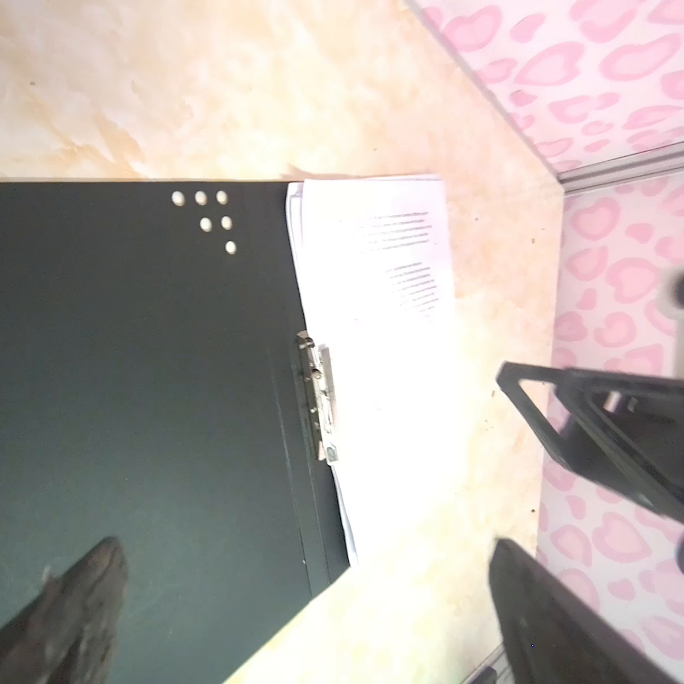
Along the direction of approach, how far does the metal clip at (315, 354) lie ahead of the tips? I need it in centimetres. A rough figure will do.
20 cm
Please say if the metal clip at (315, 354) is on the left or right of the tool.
Right
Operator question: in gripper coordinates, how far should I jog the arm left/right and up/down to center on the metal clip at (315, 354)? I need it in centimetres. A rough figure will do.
Right: 1 cm; down: 5 cm
